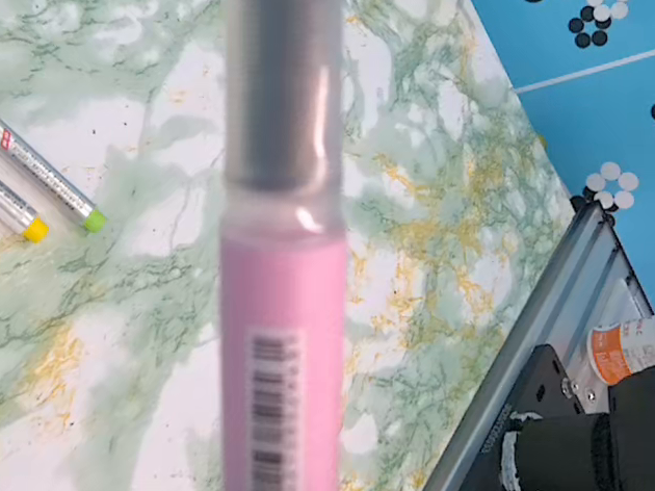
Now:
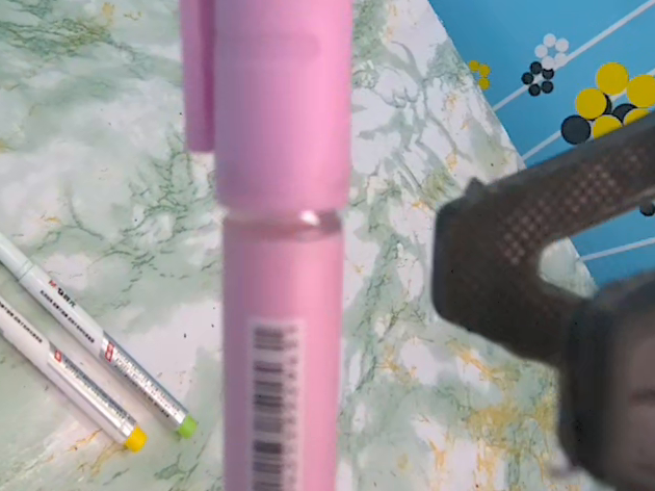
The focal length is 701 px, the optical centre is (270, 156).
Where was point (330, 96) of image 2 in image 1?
moved
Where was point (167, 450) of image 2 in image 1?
[73, 244]
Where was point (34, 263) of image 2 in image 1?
out of view
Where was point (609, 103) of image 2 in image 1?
out of view
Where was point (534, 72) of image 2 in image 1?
out of view
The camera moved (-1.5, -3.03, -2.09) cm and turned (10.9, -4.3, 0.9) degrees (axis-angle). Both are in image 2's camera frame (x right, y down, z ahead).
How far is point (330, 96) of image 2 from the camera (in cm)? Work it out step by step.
Same point in image 1: it moved, so can't triangulate
Depth ≈ 6.1 cm
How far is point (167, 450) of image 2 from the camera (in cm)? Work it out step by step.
Same point in image 1: (73, 244)
Lens distortion: small, but non-square pixels can throw off triangulation
Depth ≈ 31.2 cm
